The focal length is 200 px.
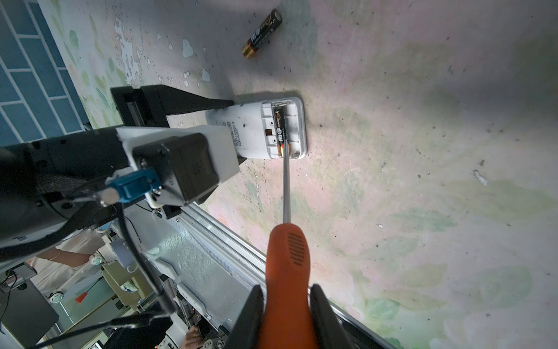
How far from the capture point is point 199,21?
0.202m

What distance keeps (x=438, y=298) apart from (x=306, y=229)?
0.456ft

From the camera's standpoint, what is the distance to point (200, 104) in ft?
0.592

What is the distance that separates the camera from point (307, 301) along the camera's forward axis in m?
0.071

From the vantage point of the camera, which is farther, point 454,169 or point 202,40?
point 202,40

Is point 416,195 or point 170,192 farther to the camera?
point 416,195

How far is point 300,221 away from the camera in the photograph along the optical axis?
242 millimetres

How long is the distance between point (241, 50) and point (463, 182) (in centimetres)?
21.1

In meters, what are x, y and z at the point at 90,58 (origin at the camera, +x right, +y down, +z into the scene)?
(-0.371, -0.224, 0.377)

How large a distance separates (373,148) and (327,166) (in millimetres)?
45

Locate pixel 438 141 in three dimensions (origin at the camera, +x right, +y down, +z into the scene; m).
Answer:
(0.106, -0.027, 0.135)

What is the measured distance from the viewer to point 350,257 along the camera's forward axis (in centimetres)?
22.2

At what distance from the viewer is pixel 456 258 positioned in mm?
160

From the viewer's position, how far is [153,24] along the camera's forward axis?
0.242 metres

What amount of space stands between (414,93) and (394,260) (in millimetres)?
142

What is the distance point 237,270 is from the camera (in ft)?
1.296
